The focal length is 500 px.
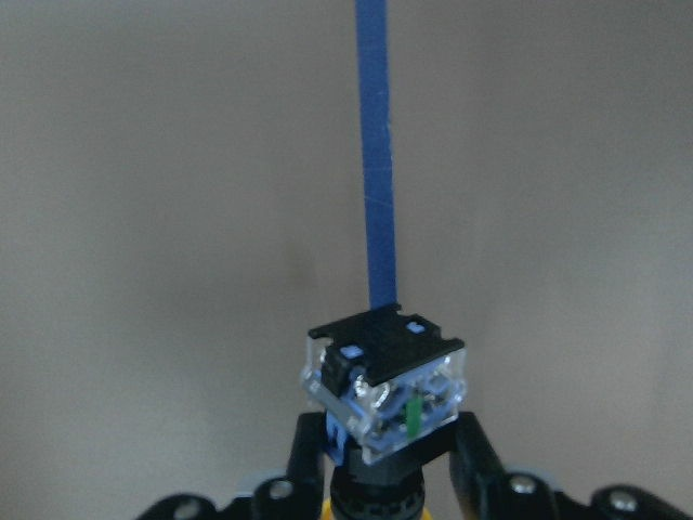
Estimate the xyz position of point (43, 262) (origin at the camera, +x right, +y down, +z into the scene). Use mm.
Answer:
(-101, 0, 167)

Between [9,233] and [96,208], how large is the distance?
0.030m

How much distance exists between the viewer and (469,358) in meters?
0.186

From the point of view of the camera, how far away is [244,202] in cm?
16.8

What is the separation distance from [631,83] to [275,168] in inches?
4.89

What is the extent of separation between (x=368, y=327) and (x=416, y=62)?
8.8 cm

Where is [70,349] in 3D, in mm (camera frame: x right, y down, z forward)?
(-96, 30, 174)

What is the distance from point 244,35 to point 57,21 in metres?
0.056

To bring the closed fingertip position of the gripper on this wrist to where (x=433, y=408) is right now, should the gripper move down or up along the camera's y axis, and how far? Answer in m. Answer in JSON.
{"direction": "up", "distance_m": 0.020}

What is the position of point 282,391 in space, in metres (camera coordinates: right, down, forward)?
(-0.024, 0.047, 0.183)

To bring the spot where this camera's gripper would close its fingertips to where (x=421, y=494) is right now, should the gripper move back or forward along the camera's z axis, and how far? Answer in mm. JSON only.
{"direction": "back", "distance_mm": 27}

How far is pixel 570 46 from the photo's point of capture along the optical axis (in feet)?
0.546

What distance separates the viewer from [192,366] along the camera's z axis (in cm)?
17.9

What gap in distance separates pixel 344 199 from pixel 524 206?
63mm

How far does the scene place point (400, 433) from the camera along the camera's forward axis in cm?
12.4

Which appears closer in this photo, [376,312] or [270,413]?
[376,312]

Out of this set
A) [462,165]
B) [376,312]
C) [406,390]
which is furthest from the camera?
[462,165]

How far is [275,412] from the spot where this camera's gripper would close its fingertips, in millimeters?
46

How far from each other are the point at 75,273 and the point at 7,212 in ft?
0.093

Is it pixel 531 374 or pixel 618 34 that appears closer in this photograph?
pixel 618 34

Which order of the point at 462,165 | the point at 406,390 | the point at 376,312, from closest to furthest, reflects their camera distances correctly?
the point at 406,390 < the point at 376,312 < the point at 462,165

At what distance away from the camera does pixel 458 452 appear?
0.140 metres

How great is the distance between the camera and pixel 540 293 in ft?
0.602

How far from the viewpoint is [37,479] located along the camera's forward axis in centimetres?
18.3

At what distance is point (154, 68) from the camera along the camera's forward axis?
0.517 feet

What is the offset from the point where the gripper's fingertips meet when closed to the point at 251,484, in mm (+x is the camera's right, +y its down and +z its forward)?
(-48, 25, 25)

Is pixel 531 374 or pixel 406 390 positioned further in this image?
pixel 531 374
